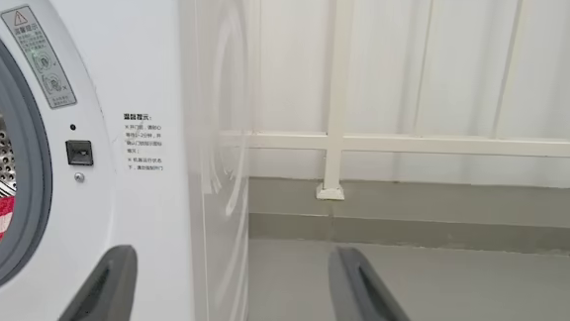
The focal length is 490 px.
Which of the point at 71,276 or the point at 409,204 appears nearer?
the point at 71,276

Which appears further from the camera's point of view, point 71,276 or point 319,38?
point 319,38

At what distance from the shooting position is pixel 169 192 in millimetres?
392

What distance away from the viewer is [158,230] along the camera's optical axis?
40.3 centimetres

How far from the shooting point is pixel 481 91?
1.411 meters

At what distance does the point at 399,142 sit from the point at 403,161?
0.153 m

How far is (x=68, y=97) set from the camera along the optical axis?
0.391 metres

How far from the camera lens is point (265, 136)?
1394mm

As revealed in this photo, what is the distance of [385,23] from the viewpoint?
4.577 feet

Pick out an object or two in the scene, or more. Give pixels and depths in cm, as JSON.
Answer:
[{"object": "white railing", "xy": [523, 148], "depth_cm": 135.2}]

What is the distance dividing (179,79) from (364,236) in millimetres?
994

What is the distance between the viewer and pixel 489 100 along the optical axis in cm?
141.5

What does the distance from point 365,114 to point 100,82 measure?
45.32 inches

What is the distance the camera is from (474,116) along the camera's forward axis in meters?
1.428

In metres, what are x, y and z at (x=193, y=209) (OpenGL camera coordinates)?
(-0.080, -0.042, -0.410)

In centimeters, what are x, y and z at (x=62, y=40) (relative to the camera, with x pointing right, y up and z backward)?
(-17.6, 9.6, -37.6)

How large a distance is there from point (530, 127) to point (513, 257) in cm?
36.6

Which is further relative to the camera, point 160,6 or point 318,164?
point 318,164
